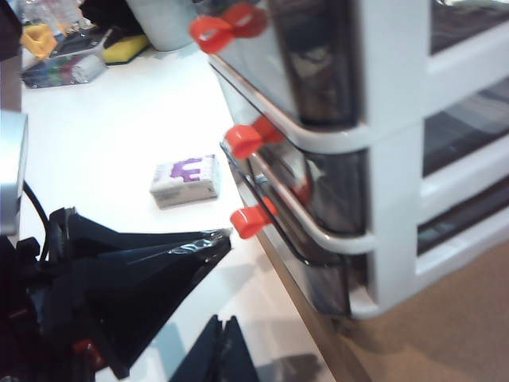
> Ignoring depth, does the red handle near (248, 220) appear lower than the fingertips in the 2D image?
no
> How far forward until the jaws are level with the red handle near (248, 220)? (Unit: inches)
4.0 in
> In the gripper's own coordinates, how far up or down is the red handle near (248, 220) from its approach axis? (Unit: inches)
1.5 in down
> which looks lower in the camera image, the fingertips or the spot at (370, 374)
the spot at (370, 374)
